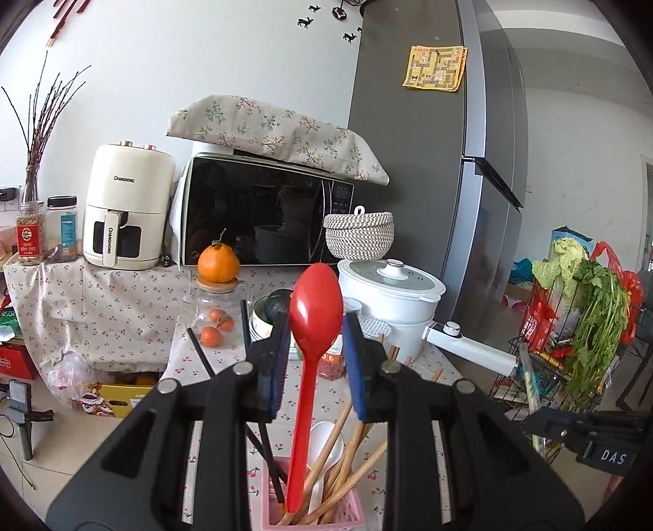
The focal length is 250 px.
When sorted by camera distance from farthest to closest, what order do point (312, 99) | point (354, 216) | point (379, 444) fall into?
1. point (312, 99)
2. point (354, 216)
3. point (379, 444)

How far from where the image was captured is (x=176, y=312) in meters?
0.550

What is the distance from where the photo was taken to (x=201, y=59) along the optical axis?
1.971 ft

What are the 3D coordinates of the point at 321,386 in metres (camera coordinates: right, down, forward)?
(0.011, 0.225, 0.396)

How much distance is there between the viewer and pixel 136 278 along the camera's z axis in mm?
481

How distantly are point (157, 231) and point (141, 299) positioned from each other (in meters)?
0.172

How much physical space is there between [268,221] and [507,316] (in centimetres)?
214.9

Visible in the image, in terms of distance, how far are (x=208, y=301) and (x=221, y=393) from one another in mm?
409

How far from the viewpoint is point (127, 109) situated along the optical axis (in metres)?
0.528

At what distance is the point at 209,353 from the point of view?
0.416 m

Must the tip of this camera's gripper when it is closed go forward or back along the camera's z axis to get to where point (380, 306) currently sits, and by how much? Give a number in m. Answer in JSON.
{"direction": "forward", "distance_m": 0.291}

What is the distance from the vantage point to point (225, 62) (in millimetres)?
650

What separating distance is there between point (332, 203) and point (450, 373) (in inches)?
20.46

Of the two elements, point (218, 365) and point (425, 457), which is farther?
point (218, 365)

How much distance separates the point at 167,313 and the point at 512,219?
132.8 centimetres

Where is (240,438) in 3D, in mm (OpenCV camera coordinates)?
(-19, 46, 49)

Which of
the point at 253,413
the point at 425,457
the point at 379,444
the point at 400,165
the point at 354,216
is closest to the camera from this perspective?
the point at 425,457

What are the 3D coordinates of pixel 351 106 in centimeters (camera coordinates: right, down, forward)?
(15.8, -65.8, 94.9)

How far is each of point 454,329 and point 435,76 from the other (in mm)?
768

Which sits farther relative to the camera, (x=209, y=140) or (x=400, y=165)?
(x=400, y=165)

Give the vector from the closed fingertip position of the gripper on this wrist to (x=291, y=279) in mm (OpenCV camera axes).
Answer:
(-68, 30, 589)

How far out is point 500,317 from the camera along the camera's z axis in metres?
1.614

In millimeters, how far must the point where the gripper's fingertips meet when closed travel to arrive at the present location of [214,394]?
75

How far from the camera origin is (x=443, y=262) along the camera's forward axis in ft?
2.134

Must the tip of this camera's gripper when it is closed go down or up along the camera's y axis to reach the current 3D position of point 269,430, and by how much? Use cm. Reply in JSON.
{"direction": "down", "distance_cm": 20.5}

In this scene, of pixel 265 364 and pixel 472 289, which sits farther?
pixel 472 289

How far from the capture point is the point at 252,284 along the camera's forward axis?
25.68 inches
